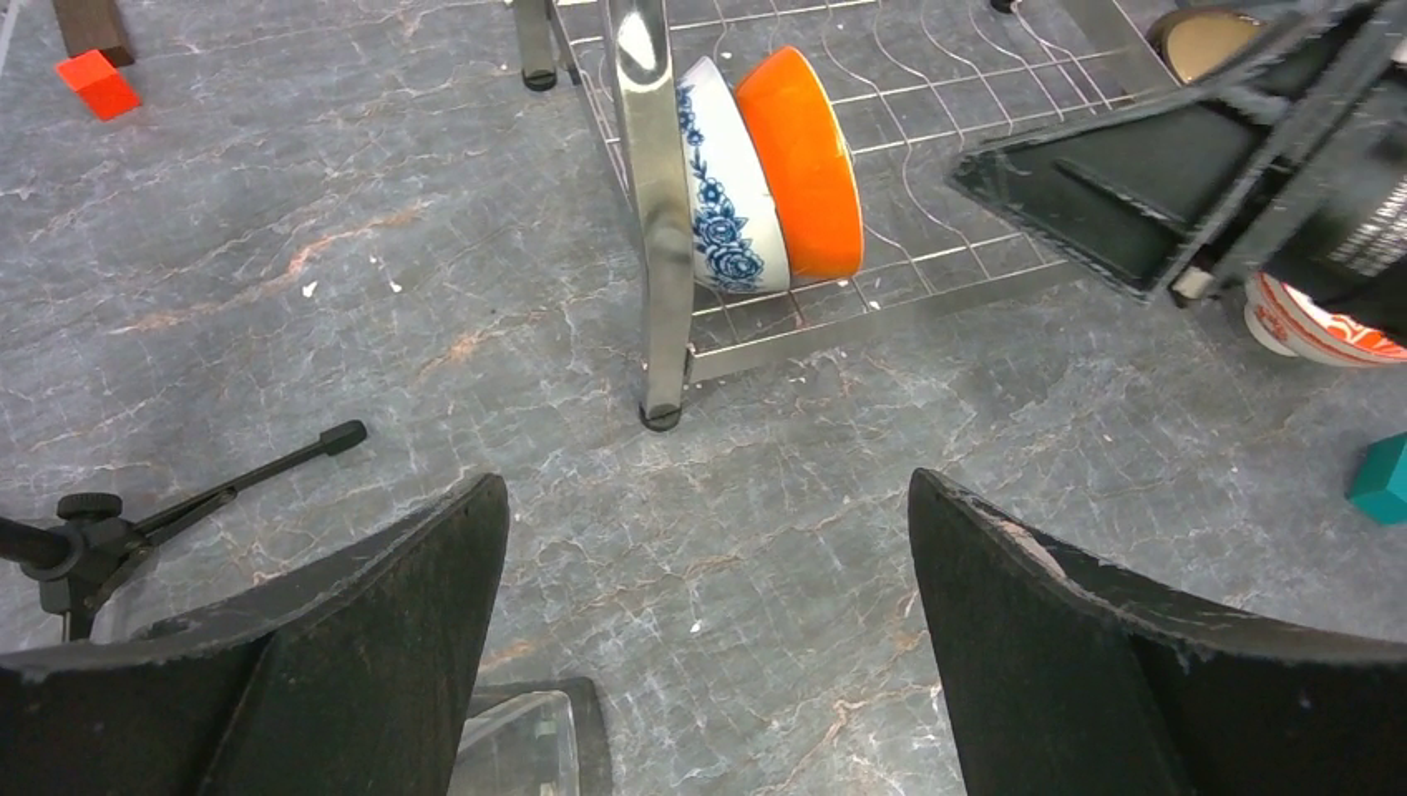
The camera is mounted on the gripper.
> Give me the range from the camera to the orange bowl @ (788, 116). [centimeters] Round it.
31 cm
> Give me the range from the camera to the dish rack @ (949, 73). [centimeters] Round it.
54 cm
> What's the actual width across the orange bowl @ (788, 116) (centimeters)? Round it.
4 cm
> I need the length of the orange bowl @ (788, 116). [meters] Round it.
0.11 m
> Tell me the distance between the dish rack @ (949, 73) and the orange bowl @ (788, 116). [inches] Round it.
12 in
